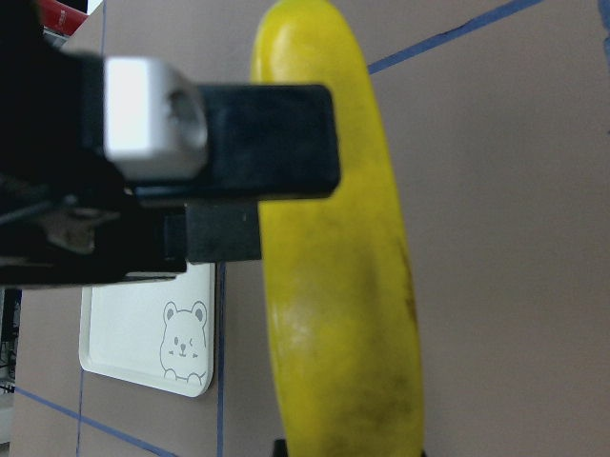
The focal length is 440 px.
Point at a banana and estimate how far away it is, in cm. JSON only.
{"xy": [344, 340], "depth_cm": 10.9}
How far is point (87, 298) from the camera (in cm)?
76.7
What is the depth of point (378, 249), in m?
0.11
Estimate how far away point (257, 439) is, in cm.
45.1
